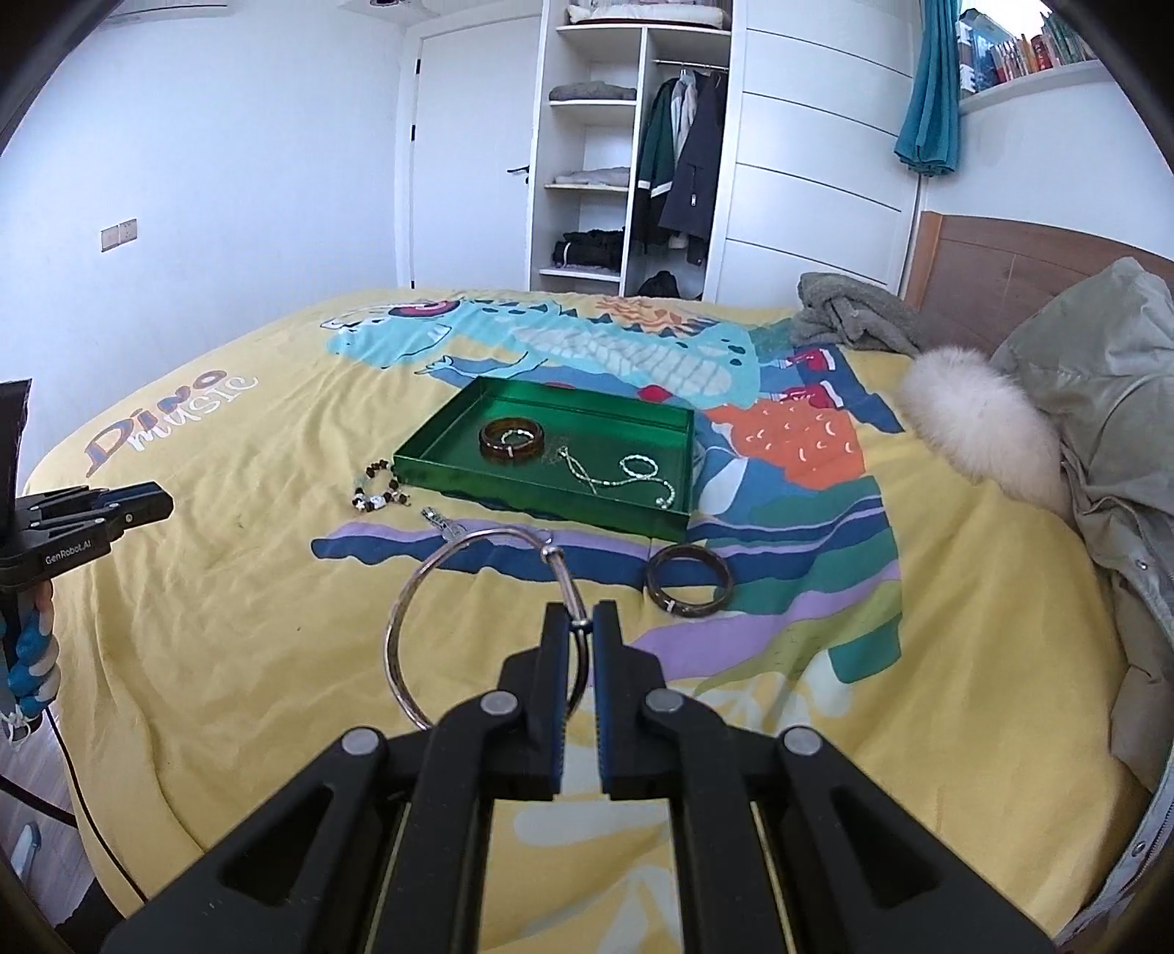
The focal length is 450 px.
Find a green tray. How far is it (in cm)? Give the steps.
Pixel: (601, 428)
Endpoints: (423, 425), (692, 477)
Apparent size = √((692 - 423)² + (477 - 425)²) = 274 px
Physical size ≈ 31.3 cm
Distance from the camera = focal length · physical size / apparent size = 450 · 31.3 / 274 = 51.4 cm
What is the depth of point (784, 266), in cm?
134.8
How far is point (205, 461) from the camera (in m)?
0.455
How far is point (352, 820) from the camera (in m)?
0.047
